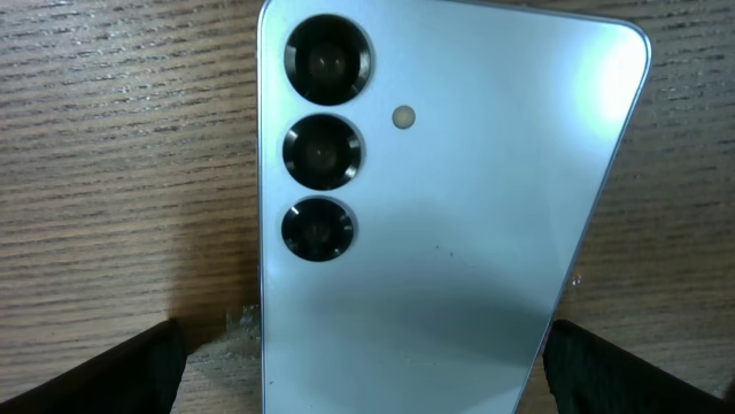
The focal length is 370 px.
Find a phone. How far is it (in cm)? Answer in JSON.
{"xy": [445, 105], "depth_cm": 6.9}
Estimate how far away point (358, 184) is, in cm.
7.5
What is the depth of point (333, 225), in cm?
7.8
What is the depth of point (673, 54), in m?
0.07
